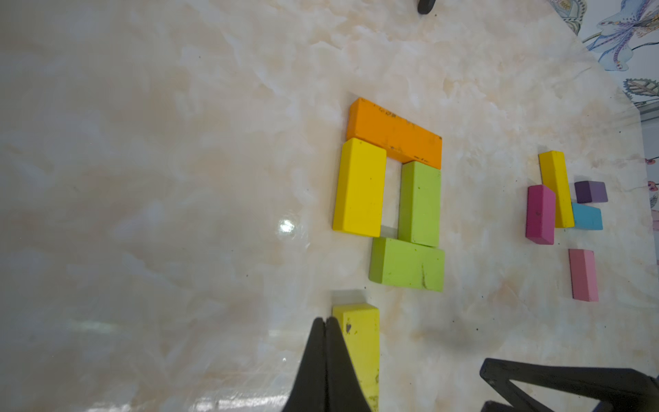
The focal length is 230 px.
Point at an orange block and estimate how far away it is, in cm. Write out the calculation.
Position in the image: (376, 126)
Endpoints: (388, 156), (403, 118)
Apparent span = sqrt((403 - 388)**2 + (156 - 118)**2) = 41 px
Physical span ~ 3.1 cm
Depth = focal length * physical span / apparent span = 230 * 3.1 / 41 = 17.4 cm
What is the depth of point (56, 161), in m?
0.103
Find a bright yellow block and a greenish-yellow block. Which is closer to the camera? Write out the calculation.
Bright yellow block: at (552, 159), depth ~ 28.8 cm
Greenish-yellow block: at (419, 176), depth ~ 18.1 cm
Depths: 18.1 < 28.8
Closer: greenish-yellow block
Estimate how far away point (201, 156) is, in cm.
12.8
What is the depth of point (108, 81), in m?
0.114
